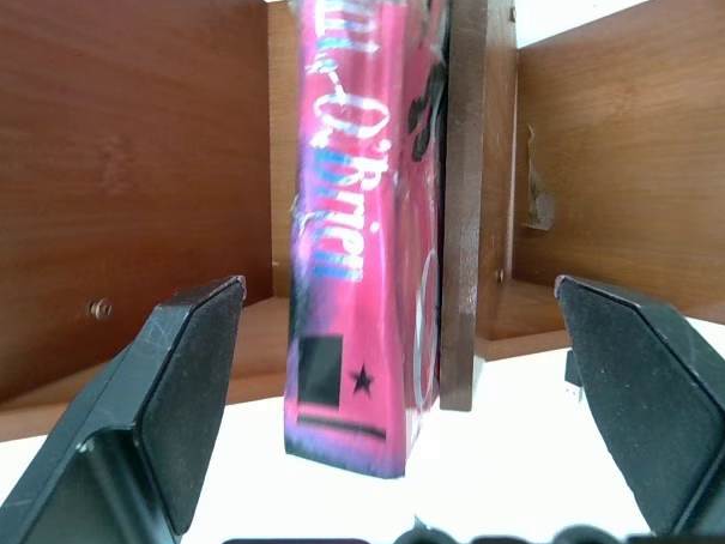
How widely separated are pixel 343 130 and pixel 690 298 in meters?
0.238

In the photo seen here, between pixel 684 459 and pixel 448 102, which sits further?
pixel 448 102

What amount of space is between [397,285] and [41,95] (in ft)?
0.490

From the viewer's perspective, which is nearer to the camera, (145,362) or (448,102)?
(145,362)

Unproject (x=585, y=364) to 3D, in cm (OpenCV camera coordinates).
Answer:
(4.6, 1.9, 9.7)

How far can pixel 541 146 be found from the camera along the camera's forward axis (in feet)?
1.119

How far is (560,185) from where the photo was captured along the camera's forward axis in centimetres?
32.9

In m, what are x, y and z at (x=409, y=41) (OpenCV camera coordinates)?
(0.011, -0.054, 0.110)

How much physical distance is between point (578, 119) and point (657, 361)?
0.922 feet

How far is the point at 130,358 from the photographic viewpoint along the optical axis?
0.232ft

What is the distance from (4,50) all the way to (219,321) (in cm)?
13.4

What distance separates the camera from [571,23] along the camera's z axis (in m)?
0.316

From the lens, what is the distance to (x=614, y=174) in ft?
0.954

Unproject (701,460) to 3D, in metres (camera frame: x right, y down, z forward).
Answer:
(0.047, 0.026, 0.065)

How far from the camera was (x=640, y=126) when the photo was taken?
27.3cm

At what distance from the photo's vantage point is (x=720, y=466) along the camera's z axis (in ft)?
0.205

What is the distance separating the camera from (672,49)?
253 mm

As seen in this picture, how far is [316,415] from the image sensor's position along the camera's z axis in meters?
0.117

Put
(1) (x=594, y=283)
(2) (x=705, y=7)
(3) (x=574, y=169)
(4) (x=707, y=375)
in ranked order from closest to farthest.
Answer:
1. (4) (x=707, y=375)
2. (1) (x=594, y=283)
3. (2) (x=705, y=7)
4. (3) (x=574, y=169)

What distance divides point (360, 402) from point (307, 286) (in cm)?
3.0

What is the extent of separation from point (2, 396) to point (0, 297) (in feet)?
0.108

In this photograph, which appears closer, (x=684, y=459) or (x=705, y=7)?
(x=684, y=459)

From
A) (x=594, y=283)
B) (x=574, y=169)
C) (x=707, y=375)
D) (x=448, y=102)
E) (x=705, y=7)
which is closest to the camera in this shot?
(x=707, y=375)
